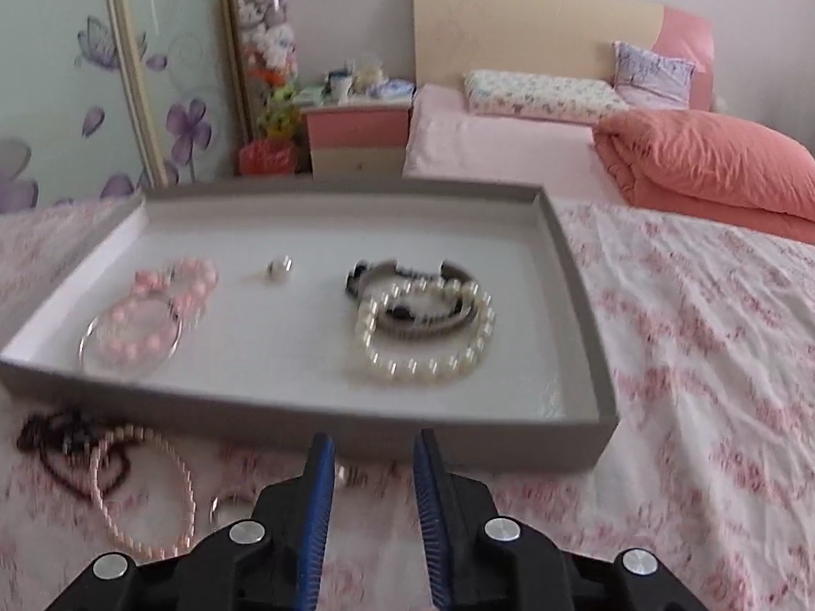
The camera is 16 centimetres above the tabletop.
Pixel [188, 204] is 2 centimetres above the tabletop.
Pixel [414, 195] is 2 centimetres above the tabletop.
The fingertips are 5 centimetres off the tabletop.
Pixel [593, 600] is 8 centimetres above the tabletop.
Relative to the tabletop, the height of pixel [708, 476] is 0 centimetres.
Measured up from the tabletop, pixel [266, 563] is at 8 centimetres.
